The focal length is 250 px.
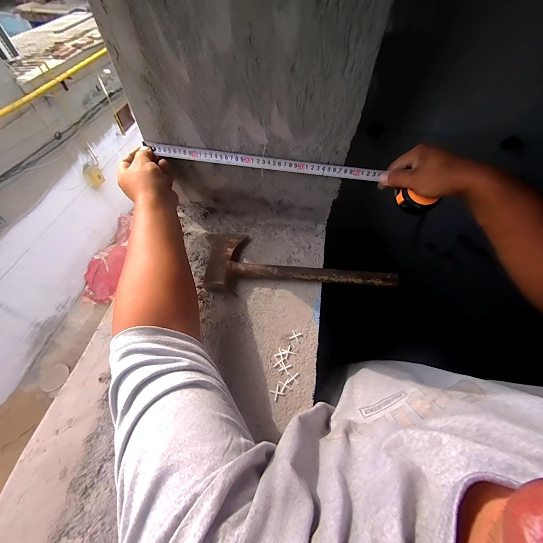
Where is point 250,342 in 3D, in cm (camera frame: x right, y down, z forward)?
(-3.5, 11.7, 40.9)

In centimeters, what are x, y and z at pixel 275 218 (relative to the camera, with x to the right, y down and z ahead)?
(1.0, -12.1, 56.3)

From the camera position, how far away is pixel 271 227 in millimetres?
552

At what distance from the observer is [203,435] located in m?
0.201

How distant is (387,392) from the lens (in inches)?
14.96

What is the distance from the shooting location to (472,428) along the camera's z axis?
238mm

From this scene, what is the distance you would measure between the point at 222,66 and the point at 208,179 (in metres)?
0.202

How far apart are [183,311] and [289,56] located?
369 millimetres

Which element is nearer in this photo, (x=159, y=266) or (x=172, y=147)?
(x=159, y=266)

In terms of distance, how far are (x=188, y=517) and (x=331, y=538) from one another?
0.294 ft

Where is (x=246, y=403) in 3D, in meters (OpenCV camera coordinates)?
(-0.036, 0.191, 0.359)

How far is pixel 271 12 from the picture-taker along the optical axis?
0.301m

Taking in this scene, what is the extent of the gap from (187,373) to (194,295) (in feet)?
0.463

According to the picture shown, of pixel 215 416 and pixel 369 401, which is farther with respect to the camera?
pixel 369 401

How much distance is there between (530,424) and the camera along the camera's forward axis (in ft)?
0.738

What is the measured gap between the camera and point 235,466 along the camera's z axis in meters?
0.183

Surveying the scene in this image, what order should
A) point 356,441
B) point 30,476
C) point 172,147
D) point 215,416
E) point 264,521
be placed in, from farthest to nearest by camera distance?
point 172,147, point 30,476, point 356,441, point 215,416, point 264,521

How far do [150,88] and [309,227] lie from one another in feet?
1.223

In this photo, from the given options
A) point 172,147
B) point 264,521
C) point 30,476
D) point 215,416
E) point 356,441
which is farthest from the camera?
point 172,147

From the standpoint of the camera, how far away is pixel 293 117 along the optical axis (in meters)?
0.391

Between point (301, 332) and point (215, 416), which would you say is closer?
point (215, 416)

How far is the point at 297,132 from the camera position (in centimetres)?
40.9

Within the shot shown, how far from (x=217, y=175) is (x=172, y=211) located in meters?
0.136
